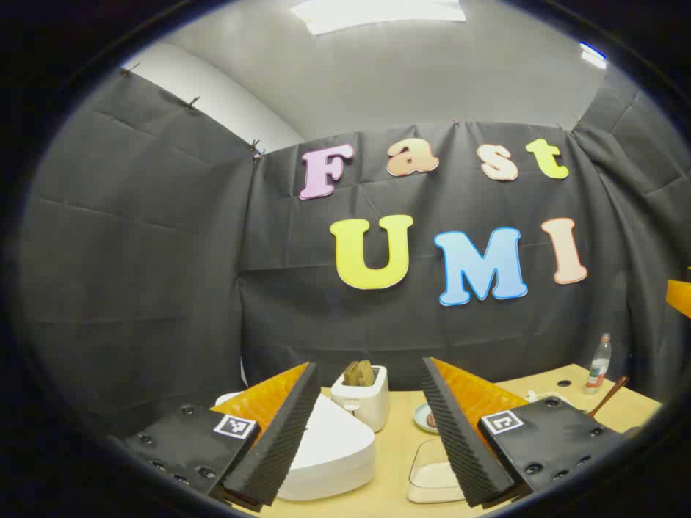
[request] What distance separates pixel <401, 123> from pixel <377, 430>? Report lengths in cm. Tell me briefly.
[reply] They're about 327.2 centimeters apart.
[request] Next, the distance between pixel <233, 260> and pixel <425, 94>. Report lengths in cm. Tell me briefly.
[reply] Close to 262.6 centimeters.
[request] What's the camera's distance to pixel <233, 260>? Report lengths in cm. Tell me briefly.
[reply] Pixel <233, 260> sits about 112.9 centimeters away.
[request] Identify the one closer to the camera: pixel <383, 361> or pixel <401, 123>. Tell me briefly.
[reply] Pixel <383, 361> is nearer.
